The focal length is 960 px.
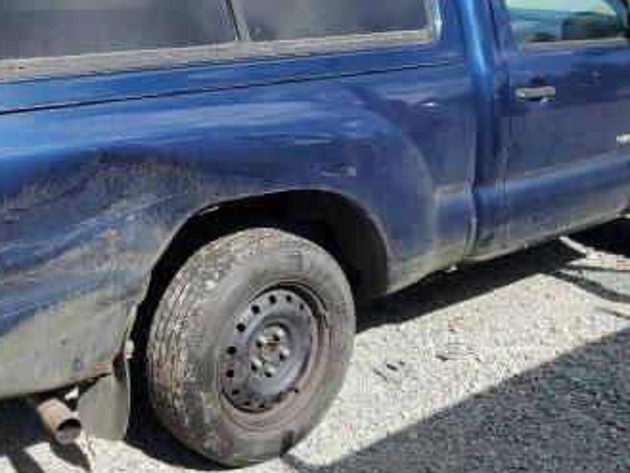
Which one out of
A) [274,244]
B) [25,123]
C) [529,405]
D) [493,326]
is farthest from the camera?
[493,326]

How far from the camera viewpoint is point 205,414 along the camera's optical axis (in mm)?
3208

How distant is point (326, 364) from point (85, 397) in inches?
35.6

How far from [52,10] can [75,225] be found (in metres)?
0.65

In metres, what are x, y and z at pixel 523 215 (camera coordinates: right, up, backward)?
(0.90, 0.09, -4.25)

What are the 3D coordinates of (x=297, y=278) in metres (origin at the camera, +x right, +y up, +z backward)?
(-0.06, -0.15, -3.38)

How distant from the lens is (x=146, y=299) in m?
3.37

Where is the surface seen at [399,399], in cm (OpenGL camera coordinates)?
(34, -65, -396)

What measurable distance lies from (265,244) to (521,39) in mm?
1593

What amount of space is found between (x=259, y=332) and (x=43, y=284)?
886mm

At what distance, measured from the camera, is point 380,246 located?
12.0 feet

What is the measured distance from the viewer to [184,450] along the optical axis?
3539 mm

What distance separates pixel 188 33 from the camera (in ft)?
10.1

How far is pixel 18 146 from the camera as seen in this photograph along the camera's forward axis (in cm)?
260

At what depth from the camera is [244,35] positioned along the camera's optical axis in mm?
3220

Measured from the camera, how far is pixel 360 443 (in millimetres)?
3631

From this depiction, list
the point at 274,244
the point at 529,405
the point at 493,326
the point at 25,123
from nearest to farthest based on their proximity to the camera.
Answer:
the point at 25,123 → the point at 274,244 → the point at 529,405 → the point at 493,326

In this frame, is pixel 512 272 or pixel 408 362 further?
pixel 512 272

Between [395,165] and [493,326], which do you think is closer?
[395,165]

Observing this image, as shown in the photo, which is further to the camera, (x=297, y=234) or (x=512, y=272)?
(x=512, y=272)

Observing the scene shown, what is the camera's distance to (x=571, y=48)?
14.3 feet

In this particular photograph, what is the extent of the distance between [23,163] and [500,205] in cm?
218

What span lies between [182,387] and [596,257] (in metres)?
3.23
